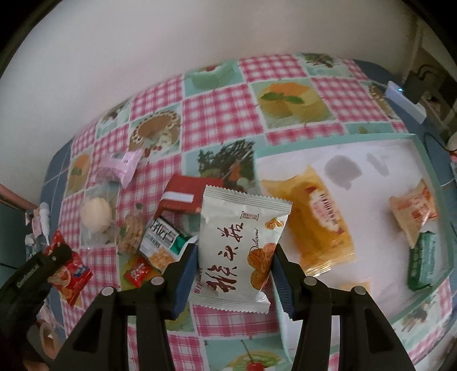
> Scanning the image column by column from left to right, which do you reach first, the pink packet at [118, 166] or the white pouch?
the pink packet
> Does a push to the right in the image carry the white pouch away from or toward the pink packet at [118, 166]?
away from
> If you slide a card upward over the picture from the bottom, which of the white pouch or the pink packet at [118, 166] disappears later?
the pink packet
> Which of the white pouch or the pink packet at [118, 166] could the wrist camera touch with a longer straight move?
the pink packet
